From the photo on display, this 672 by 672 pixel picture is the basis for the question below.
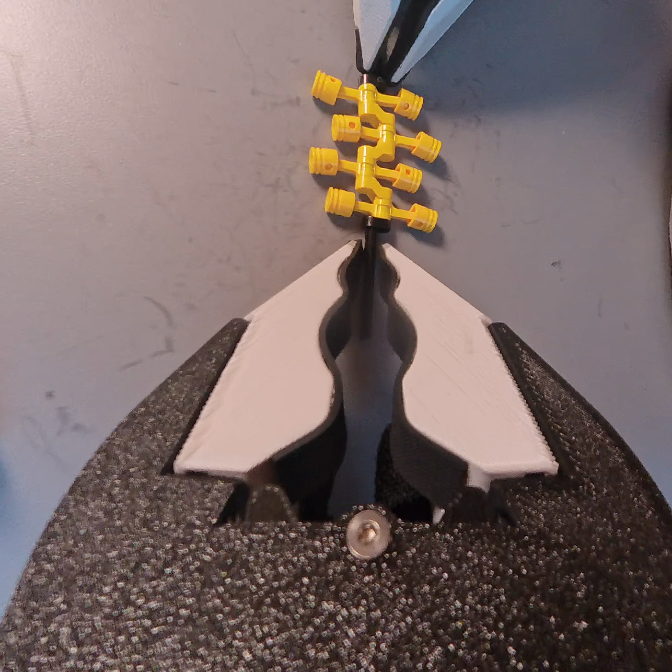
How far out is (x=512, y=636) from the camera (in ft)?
0.150

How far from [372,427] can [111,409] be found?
89mm

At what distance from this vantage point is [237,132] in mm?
140

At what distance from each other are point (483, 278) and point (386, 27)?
0.106m

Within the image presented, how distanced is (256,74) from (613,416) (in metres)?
0.221

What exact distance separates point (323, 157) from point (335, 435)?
10.7 cm

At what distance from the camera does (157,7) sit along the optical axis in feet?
0.435

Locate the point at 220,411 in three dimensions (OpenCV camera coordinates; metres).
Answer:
(-0.021, 0.014, 0.079)

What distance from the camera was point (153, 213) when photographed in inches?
5.33

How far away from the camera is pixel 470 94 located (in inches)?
6.34

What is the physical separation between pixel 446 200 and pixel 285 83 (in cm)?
8.1

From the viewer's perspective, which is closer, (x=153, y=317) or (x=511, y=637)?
(x=511, y=637)

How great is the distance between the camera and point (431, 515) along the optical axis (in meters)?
0.159

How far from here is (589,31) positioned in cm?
17.6

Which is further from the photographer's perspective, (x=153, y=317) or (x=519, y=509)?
(x=153, y=317)

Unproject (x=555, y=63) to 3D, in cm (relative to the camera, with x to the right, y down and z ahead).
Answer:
(11.3, -13.9, 17.1)

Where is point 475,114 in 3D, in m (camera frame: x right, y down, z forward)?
(0.065, -0.103, 0.162)

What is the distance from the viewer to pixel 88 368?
133mm

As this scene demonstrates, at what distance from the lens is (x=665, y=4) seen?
18.8 cm

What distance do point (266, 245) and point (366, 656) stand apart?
12.3cm
